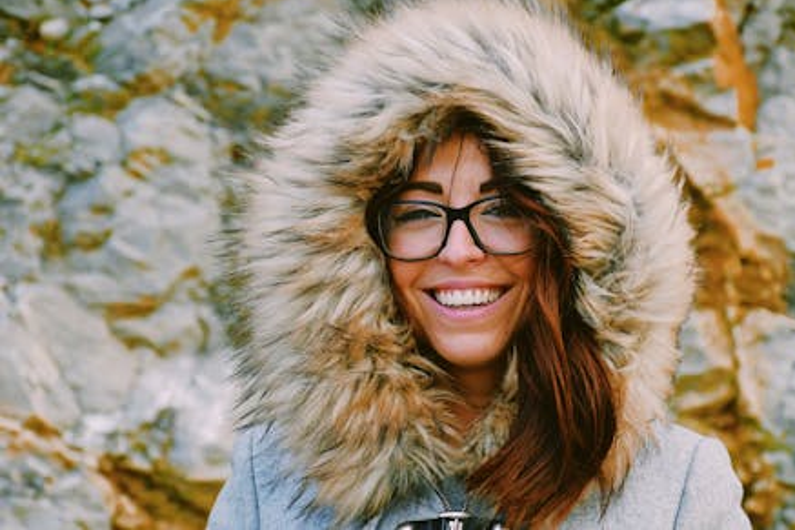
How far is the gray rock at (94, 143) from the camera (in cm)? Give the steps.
Edge pixels: (91, 114), (91, 173)
True size ≈ 18.9 cm
Size in the image = 173 − 114 = 59 px
Focal length ≈ 870 px
Distance from the camera = focal length × true size / size in the image = 870 × 18.9 / 59 = 278.7 cm
